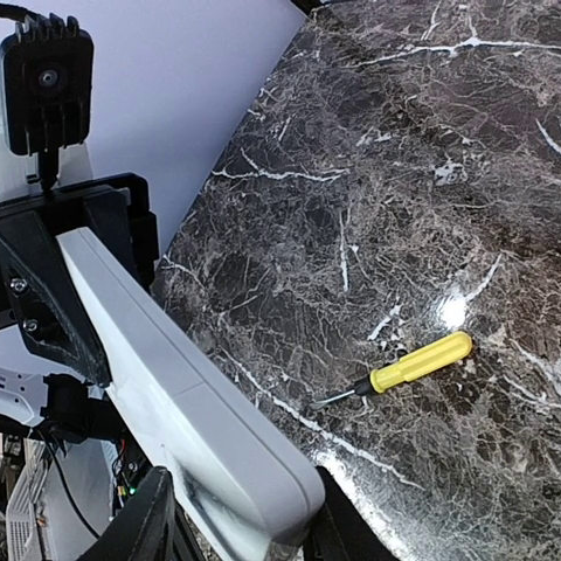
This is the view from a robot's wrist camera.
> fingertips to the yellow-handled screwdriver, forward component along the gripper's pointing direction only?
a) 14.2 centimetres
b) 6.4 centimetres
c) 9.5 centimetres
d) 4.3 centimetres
a)
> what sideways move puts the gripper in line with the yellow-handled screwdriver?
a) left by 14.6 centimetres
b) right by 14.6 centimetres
b)
